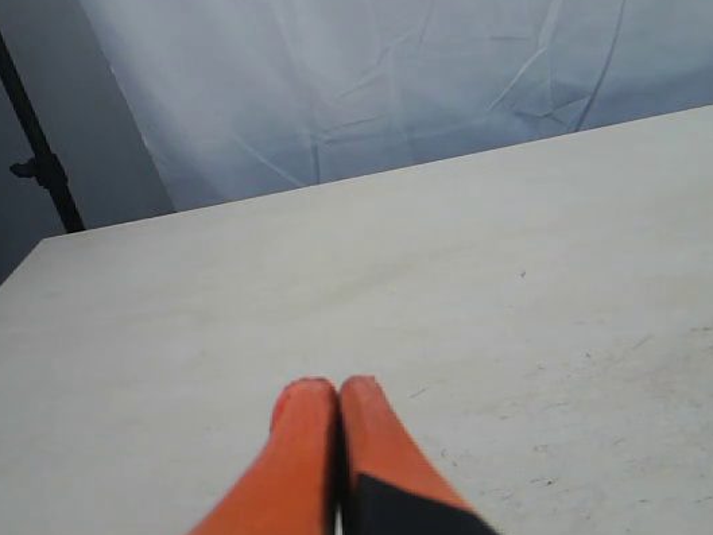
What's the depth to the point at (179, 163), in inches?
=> 29.1
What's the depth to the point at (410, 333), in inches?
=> 17.3
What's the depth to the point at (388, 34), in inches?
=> 25.8
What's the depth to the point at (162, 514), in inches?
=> 13.9
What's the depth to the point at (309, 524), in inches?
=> 2.9
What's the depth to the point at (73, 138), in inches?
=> 28.6
